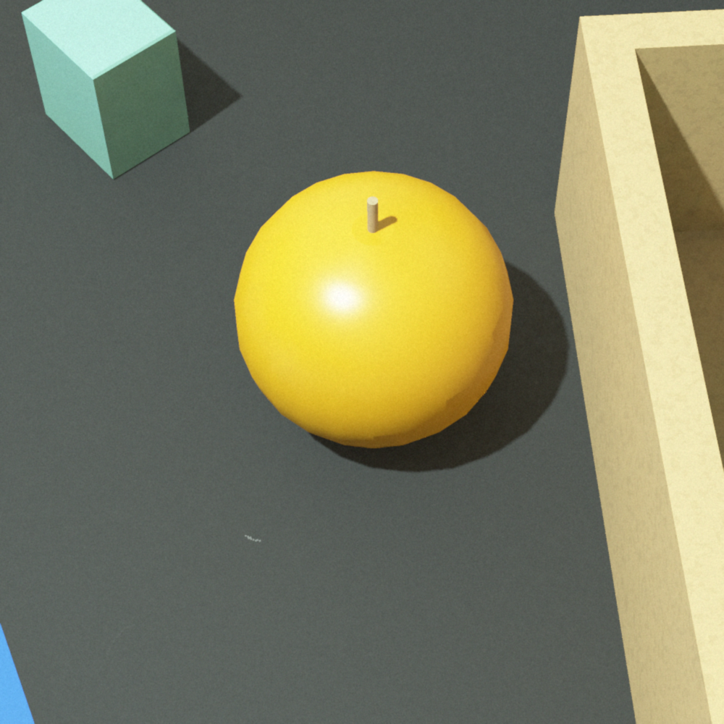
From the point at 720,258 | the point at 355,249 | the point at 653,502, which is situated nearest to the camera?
the point at 653,502

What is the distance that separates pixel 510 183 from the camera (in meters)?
0.479

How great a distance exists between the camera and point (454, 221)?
39.7cm

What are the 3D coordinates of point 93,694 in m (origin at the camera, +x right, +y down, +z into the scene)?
(-0.063, 0.078, 0.392)

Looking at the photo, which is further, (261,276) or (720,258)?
(720,258)

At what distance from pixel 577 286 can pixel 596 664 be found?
3.98 inches

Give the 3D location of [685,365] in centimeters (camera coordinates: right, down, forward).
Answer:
(6.8, 0.1, 35.2)

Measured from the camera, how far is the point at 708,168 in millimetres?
443

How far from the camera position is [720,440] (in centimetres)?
42.6

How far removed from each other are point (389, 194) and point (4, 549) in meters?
0.129

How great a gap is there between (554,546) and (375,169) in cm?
13.1

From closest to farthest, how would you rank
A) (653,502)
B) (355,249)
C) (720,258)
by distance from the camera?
(653,502), (355,249), (720,258)

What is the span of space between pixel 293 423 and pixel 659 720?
0.127 m

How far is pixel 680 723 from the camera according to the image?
335mm

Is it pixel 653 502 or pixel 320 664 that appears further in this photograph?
pixel 320 664

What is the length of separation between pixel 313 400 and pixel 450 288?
42mm

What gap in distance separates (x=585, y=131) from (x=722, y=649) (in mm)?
148

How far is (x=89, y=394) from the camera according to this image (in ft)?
1.443

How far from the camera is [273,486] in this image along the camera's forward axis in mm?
423

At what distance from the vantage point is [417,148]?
1.599 feet

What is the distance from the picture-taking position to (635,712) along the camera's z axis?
1.269ft

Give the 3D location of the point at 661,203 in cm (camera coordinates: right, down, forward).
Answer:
(6.7, -3.6, 37.7)
